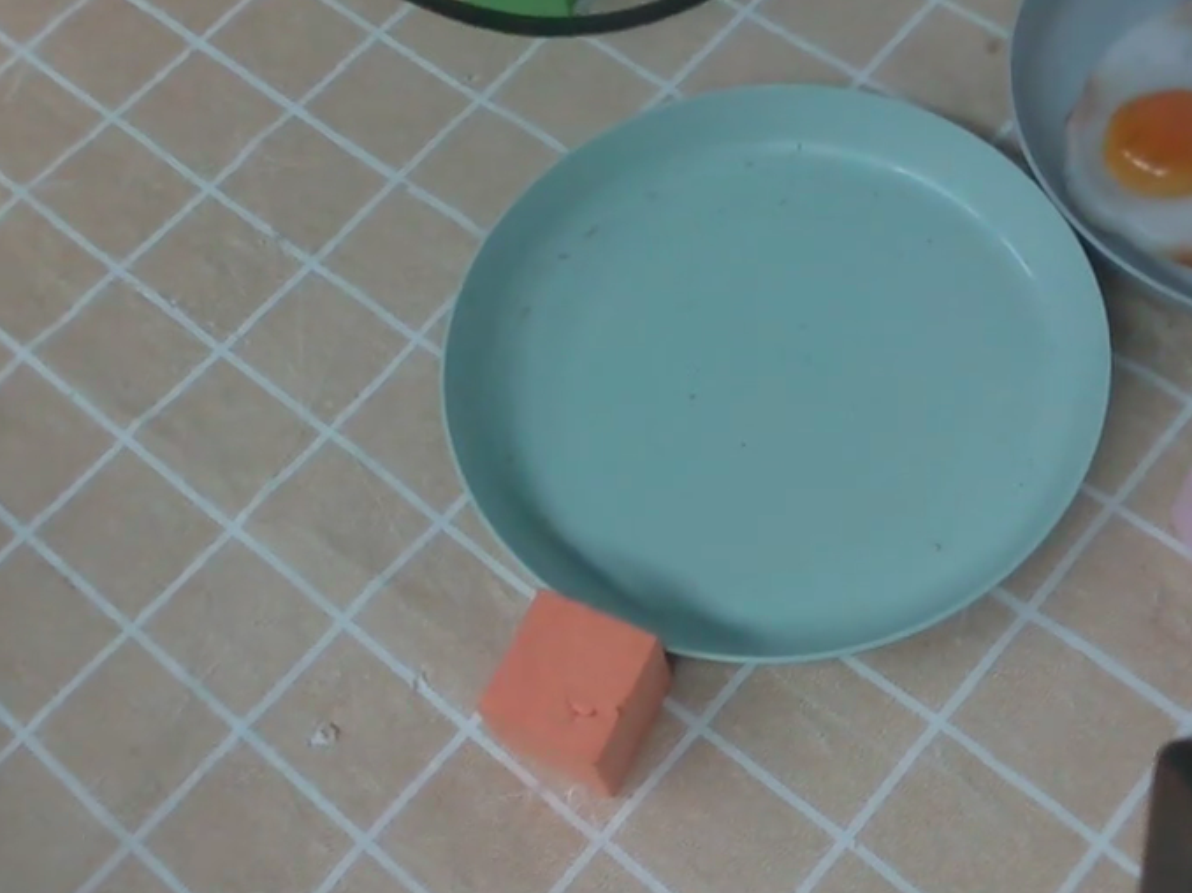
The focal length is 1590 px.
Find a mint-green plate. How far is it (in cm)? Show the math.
Position in the image: (779, 361)
Edges: (443, 375), (1108, 375)
Span in the image = 1108 - 443 = 665 px
Real span ≈ 18.7 cm
Distance = focal length * real span / span in the image = 1590 * 18.7 / 665 = 44.7 cm
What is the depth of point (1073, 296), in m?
0.452
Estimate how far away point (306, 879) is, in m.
0.417
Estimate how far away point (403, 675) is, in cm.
43.9
